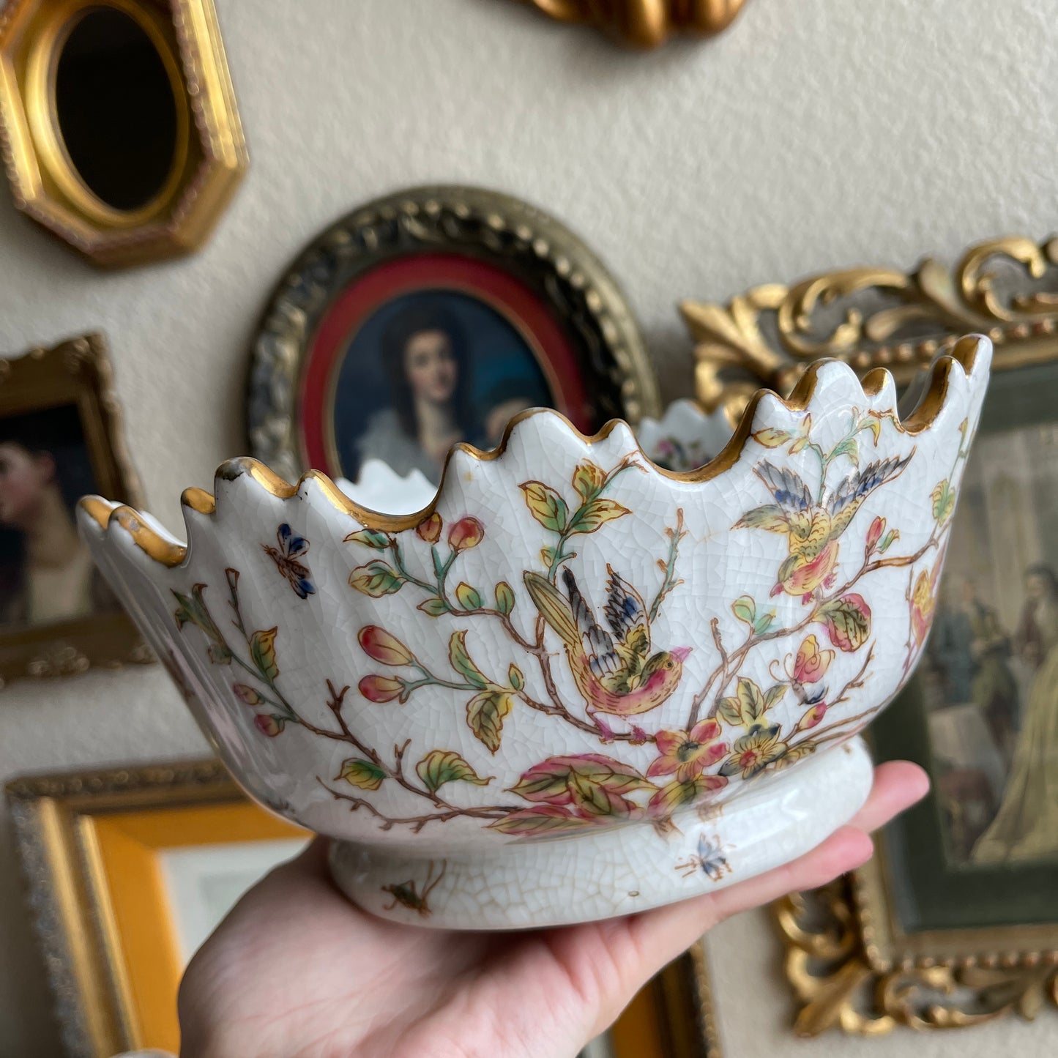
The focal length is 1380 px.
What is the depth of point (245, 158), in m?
0.688
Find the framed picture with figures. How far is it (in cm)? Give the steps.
Pixel: (437, 337)
Edge pixels: (250, 375), (624, 299)
Size in pixels = √((624 - 250)² + (375 - 299)²) = 382 px
Real size ≈ 18.3 cm
Depth = focal length × real size / size in pixels = 1380 × 18.3 / 382 = 66.1 cm
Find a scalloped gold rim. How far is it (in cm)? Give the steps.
Pixel: (478, 455)
Edge pixels: (104, 531), (967, 373)
Size in pixels = √((967 - 104)² + (531 - 373)²) = 877 px
Real size ≈ 22.2 cm
Depth = focal length × real size / size in pixels = 1380 × 22.2 / 877 = 34.9 cm
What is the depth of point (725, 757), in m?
0.368
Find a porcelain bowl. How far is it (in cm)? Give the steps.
Pixel: (568, 649)
Edge pixels: (194, 712), (936, 572)
Size in pixels = √((936 - 194)² + (712 - 572)²) = 755 px
Real size ≈ 19.5 cm
Depth = focal length × real size / size in pixels = 1380 × 19.5 / 755 = 35.6 cm
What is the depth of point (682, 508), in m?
0.335
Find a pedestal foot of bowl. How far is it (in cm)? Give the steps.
Pixel: (610, 859)
Edge pixels: (360, 906), (863, 800)
Size in pixels = √((863 - 360)² + (906 - 800)²) = 514 px
Real size ≈ 15.1 cm
Depth = focal length × real size / size in pixels = 1380 × 15.1 / 514 = 40.5 cm
